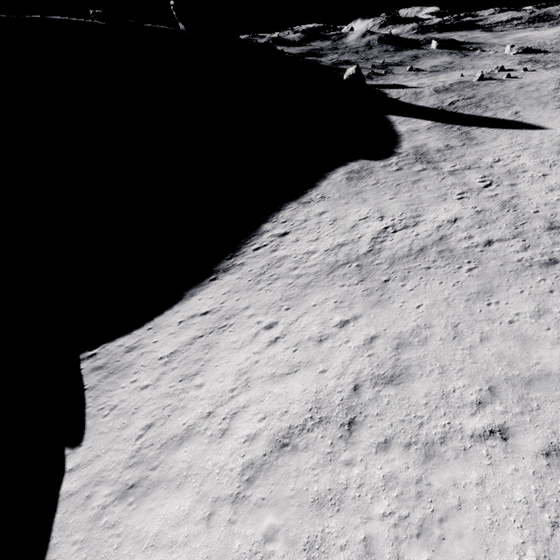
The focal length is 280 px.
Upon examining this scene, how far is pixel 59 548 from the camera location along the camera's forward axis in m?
7.74

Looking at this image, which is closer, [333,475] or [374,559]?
[374,559]

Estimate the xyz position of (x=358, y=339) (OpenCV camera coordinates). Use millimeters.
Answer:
(3289, 2517, 11758)

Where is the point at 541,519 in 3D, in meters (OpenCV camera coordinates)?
(5.95, 5.45, 6.38)

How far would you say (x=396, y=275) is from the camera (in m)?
14.5

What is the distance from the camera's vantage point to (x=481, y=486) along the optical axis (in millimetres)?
7074

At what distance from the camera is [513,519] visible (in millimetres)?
6477

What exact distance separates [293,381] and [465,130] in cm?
3824

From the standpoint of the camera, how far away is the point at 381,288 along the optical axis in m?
14.0

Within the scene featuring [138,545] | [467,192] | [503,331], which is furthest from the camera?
[467,192]

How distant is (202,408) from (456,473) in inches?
327

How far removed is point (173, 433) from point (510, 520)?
9.84m

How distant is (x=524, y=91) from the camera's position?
129 feet

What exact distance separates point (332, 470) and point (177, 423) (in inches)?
228

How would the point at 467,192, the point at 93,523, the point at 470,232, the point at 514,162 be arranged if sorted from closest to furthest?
1. the point at 93,523
2. the point at 470,232
3. the point at 467,192
4. the point at 514,162

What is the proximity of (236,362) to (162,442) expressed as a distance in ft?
12.7

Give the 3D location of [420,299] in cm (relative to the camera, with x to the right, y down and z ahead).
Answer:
(641, 90, 1277)

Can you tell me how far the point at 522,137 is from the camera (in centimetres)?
2889

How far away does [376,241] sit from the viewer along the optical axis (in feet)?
57.3

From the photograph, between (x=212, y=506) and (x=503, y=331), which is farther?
(x=503, y=331)

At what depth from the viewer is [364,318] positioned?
1263cm

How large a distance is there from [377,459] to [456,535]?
2161 mm
